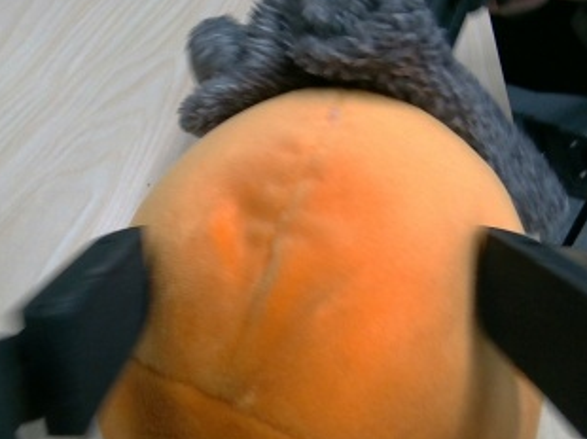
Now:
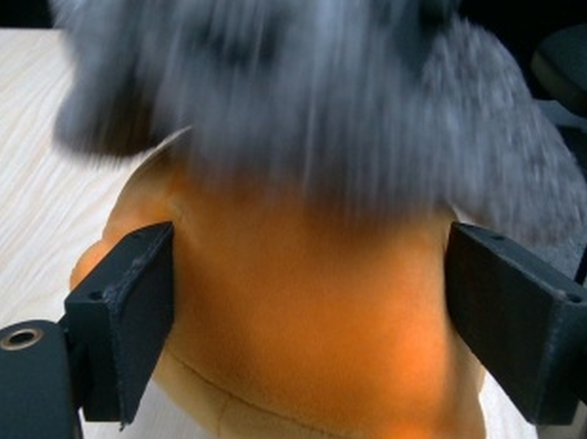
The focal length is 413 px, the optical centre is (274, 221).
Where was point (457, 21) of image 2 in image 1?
moved
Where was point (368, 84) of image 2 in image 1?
moved
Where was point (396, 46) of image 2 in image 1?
moved
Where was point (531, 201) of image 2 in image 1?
moved
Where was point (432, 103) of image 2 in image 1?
moved
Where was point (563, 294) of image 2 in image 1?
on the gripper
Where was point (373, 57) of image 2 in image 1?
moved
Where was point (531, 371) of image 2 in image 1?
on the gripper
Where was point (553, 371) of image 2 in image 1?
on the gripper
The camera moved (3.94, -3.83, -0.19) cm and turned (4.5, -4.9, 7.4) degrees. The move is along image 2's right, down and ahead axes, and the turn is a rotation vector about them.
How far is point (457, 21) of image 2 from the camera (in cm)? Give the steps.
Same point in image 1: it moved, so can't triangulate
Depth by eye ≈ 9.5 cm
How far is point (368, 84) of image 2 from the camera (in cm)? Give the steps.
Same point in image 1: it moved, so can't triangulate
Depth by eye ≈ 8.1 cm
